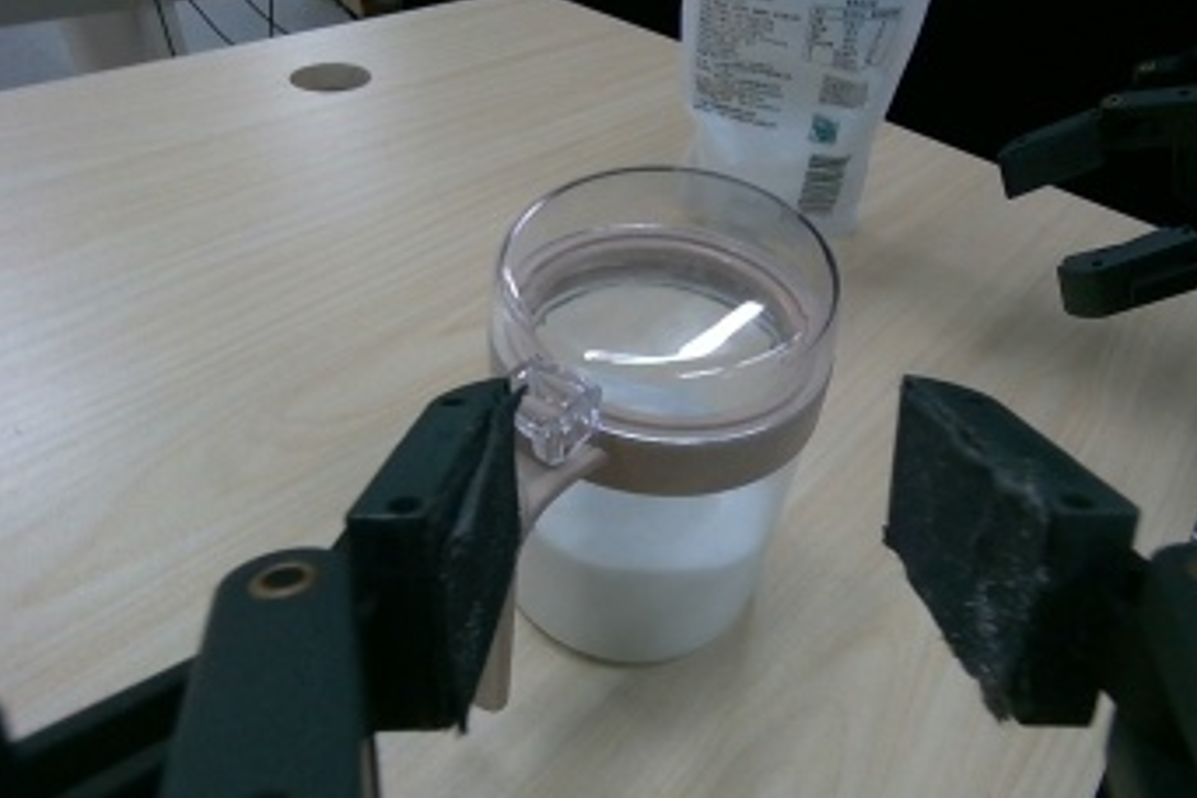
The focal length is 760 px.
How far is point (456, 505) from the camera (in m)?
0.076
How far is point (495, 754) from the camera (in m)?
0.188
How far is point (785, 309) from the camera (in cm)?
17.9
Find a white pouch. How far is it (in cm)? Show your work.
Location: (799, 36)
Endpoints: (683, 32), (889, 99)
Size in pixels = sqrt((889 - 683)**2 + (99 - 32)**2) = 217 px
Physical size ~ 9.8 cm
Distance from the camera = focal length * physical size / size in pixels = 760 * 9.8 / 217 = 34.3 cm
